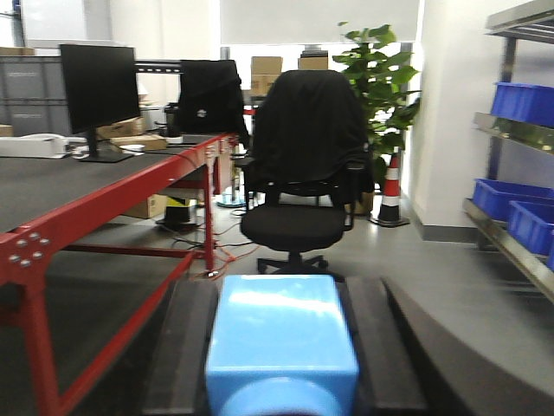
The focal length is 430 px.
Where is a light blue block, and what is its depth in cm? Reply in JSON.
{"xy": [281, 355], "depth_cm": 8.1}
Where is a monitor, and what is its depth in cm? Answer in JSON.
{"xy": [99, 73], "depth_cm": 172.5}
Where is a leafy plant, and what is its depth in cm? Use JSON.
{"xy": [379, 75], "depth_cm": 319.5}
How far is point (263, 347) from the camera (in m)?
0.08
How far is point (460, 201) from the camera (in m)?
2.75
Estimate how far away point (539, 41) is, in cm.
231.3
